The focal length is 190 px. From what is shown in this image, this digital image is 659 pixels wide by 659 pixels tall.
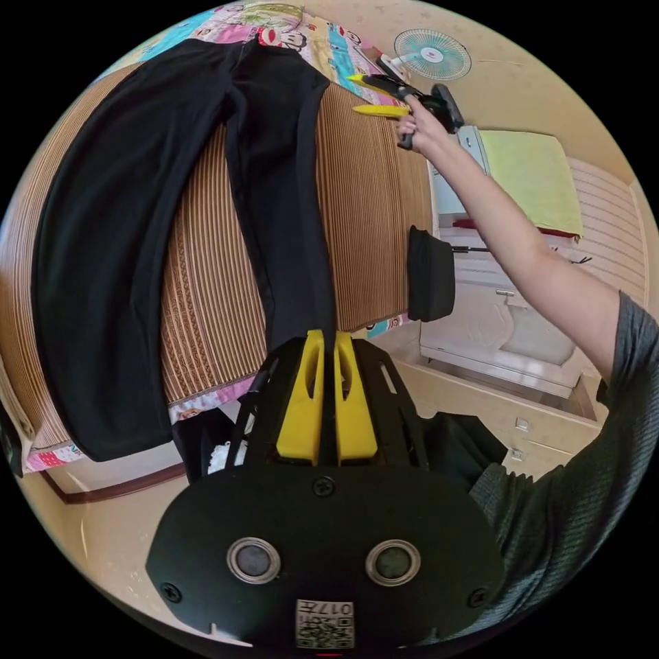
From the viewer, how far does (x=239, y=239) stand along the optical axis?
0.794 ft

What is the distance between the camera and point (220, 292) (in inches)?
9.43

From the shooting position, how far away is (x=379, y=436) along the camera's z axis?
6.5 cm

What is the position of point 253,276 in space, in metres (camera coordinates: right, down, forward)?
(-0.116, -0.088, 0.268)

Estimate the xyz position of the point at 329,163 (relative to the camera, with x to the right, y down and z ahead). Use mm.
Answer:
(-4, -349, 297)

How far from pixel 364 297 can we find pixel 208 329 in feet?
1.092

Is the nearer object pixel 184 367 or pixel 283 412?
pixel 283 412

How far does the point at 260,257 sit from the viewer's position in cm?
25.2

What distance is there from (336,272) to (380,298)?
16.4 cm

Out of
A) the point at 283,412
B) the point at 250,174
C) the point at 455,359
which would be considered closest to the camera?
the point at 283,412

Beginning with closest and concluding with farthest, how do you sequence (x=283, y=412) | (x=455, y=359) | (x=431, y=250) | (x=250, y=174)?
1. (x=283, y=412)
2. (x=250, y=174)
3. (x=431, y=250)
4. (x=455, y=359)

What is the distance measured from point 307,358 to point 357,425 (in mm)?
44

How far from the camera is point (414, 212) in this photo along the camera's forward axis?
51.3 centimetres

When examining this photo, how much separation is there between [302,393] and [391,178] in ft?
1.977

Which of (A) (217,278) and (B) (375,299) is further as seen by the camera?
(B) (375,299)

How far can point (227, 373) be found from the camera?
26.4 centimetres

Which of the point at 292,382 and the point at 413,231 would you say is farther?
the point at 413,231

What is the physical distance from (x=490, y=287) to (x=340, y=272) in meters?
1.713

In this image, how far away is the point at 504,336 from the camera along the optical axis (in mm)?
1342

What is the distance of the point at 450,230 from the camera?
1442 millimetres

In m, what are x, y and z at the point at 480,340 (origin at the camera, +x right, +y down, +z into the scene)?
(1.436, 0.040, 1.540)

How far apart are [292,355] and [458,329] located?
2061mm

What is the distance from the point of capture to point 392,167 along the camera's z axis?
16.22 inches
